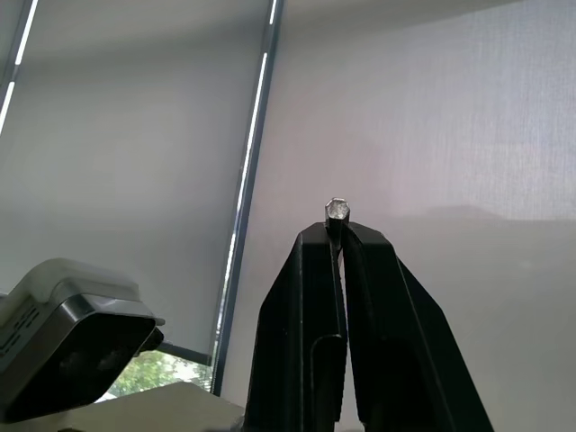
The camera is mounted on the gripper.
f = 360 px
1. I'm checking: the point at x=423, y=41 further than 120cm from the camera?
no
2. between the point at x=280, y=126 and the point at x=94, y=337 which is further from camera
Answer in a sentence.
Out of the point at x=280, y=126 and the point at x=94, y=337, the one further from the camera is the point at x=280, y=126.
3. Which one is less deep in the scene, the loose hex key at x=338, y=210 or the point at x=515, y=85? Answer in a sentence.
Comparing the loose hex key at x=338, y=210 and the point at x=515, y=85, the smaller distance from the camera belongs to the loose hex key at x=338, y=210.
4. depth from camera for the point at x=398, y=267
Give it in cm. Answer in a sentence.
The estimated depth of the point at x=398, y=267 from the camera is 7.2cm.
